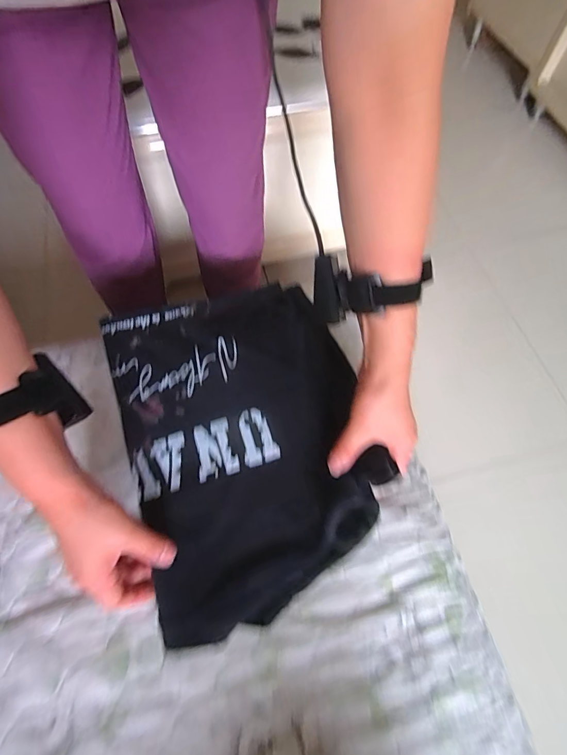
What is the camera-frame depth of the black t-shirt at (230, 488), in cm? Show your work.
Edge pixels: (200, 301), (267, 625)
Actual size across the line of sight: about 35.9 cm
Size in the image = sqrt((267 - 200)^2 + (625 - 301)^2) = 331 px
Focal length: about 390 px
Depth = focal length * actual size / size in the image = 390 * 35.9 / 331 = 42.3 cm
